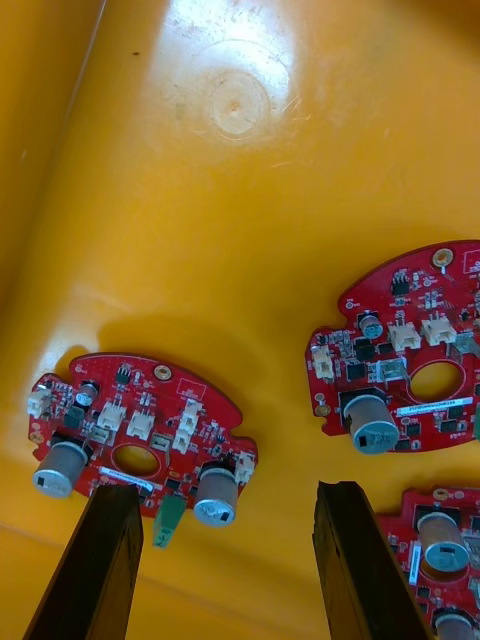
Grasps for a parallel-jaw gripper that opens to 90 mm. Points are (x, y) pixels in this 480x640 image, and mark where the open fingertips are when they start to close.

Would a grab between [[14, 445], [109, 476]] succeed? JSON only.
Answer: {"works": true}

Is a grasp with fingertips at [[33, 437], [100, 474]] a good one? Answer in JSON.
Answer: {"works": true}

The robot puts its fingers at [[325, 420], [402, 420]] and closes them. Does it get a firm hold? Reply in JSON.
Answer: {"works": true}

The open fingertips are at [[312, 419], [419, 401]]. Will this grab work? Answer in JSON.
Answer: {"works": true}

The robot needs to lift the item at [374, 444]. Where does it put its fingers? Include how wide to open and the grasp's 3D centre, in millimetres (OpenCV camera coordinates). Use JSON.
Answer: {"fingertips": [[316, 430], [418, 396]], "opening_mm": 39, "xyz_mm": [50, 38, 145]}

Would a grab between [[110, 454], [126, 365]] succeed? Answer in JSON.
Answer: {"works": true}

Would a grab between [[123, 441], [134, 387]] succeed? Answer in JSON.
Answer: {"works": true}

